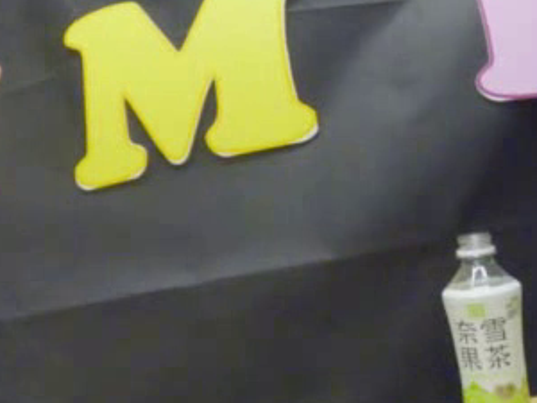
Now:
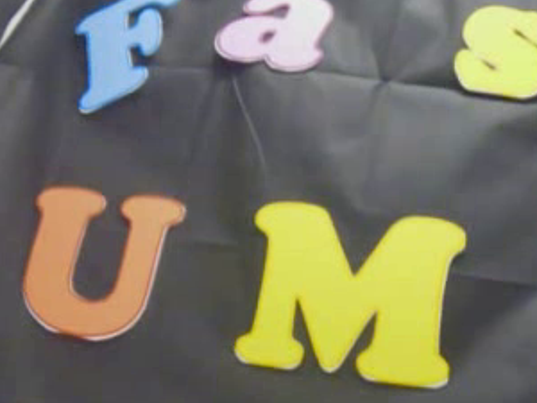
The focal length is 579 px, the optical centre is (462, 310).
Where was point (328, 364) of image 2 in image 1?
[176, 155]
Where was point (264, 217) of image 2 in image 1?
[72, 35]
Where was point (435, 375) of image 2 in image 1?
[301, 125]
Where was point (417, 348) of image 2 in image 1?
[271, 100]
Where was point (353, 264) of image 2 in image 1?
[175, 40]
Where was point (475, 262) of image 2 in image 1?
out of view
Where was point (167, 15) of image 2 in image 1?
out of view
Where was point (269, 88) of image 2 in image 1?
out of view
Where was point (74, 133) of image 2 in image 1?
out of view
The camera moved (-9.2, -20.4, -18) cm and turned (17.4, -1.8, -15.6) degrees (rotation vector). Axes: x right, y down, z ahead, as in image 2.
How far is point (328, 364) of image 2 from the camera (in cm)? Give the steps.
In image 1: (176, 155)
Lens distortion: too large to triangulate
Depth by eye ≈ 89.0 cm
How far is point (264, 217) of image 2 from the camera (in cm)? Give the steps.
In image 1: (72, 35)
Lens distortion: too large to triangulate
Depth by eye ≈ 91.1 cm
